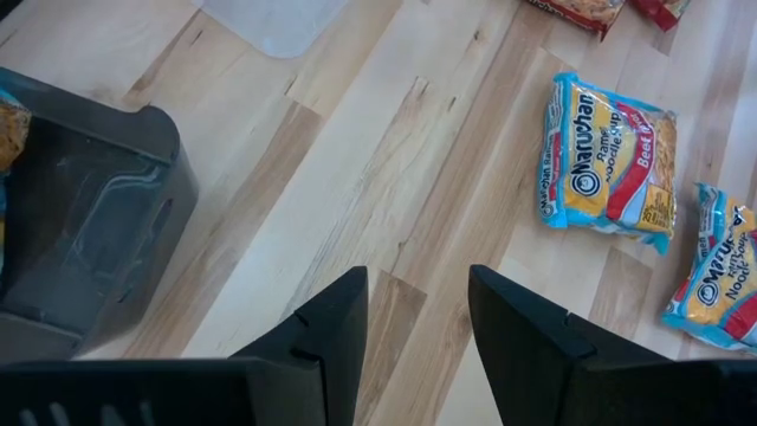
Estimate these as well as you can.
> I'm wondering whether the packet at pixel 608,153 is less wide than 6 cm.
no
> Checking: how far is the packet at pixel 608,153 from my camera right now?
0.30 m
